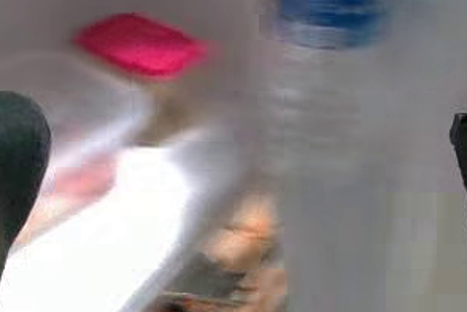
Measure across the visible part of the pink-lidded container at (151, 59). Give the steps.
Physical size ≈ 10.2 cm
Opposite edges: (121, 14), (191, 119)
Apparent size = √((191 - 121)² + (119 - 14)²) = 126 px
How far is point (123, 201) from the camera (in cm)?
43.4
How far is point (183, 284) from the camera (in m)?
0.403
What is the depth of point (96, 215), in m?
0.417
